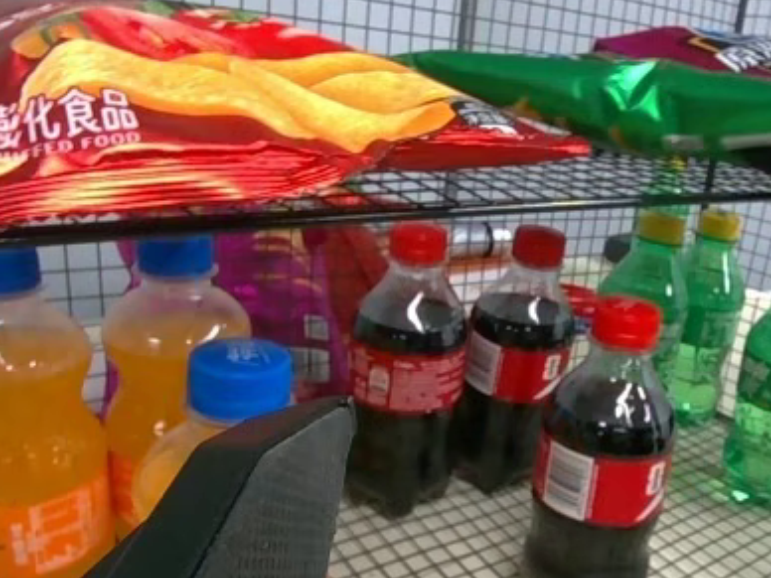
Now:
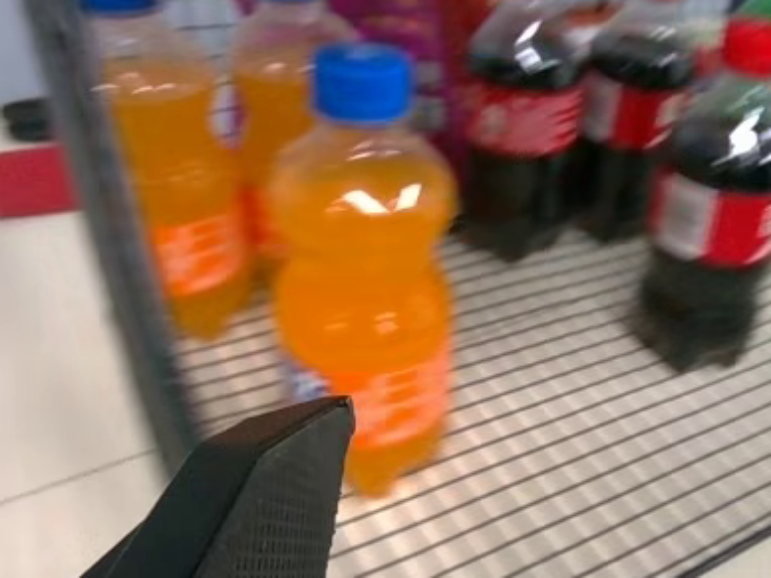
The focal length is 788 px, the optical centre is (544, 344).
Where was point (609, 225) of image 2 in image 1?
[495, 475]
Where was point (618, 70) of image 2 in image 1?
[501, 332]
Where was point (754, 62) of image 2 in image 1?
[626, 339]
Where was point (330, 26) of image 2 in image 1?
[216, 302]
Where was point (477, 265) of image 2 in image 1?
[360, 522]
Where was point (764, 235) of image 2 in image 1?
[646, 495]
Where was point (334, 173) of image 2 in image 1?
hidden
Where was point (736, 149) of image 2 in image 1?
[614, 416]
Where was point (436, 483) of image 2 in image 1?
out of view
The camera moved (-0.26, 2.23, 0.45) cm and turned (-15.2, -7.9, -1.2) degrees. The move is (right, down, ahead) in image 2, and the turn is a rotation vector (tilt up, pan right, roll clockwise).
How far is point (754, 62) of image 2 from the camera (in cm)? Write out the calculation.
In image 1: (626, 339)
Lens distortion: small
Without the rotation = (626, 339) rotated by (15.2, 7.9, 1.2) degrees = (747, 124)
Shift in y = 124 - 62 = 62 px
Pixels from centre = 124 - 344 = -220 px
Depth = (focal length * move down - pixels from centre * move ahead) / shift = (788 * 2.23 - (-220) * 0.45) / 62 = (1757.24 - (-99)) / 62 = 1856.24 / 62 = 29.9 cm
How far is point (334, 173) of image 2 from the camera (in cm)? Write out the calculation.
In image 1: hidden, so can't triangulate
Depth ~ 22.3 cm
